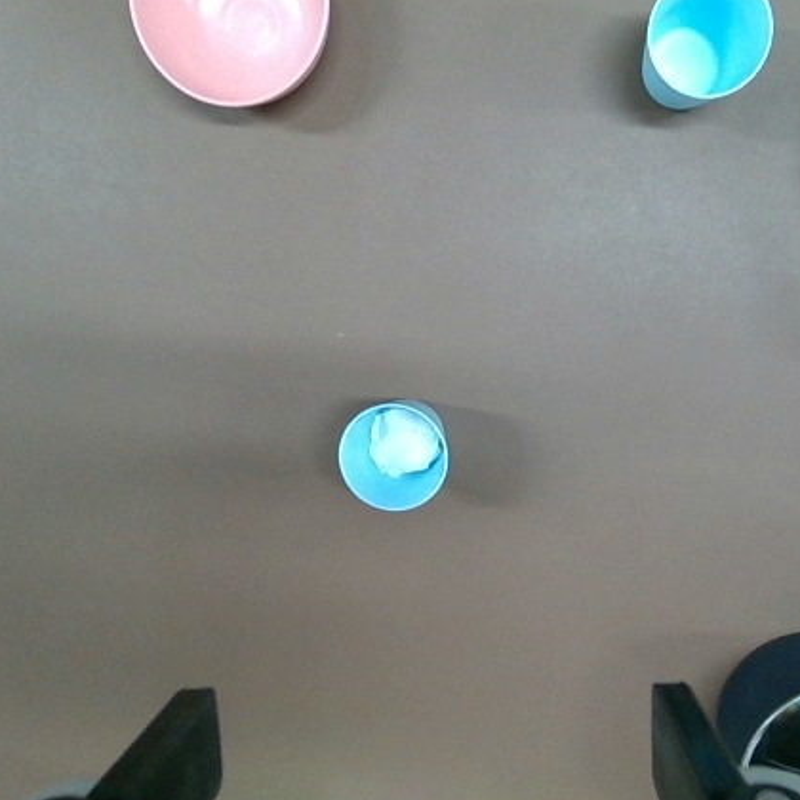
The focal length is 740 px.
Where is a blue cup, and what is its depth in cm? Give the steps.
Pixel: (713, 18)
Edges: (646, 38), (772, 38)
Span in the image = 772 - 646 = 126 px
Physical span: about 8.7 cm
Distance from the camera = focal length * physical span / span in the image = 740 * 8.7 / 126 = 51.1 cm
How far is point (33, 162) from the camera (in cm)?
56.1
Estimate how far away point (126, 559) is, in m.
0.626
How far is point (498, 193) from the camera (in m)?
0.551
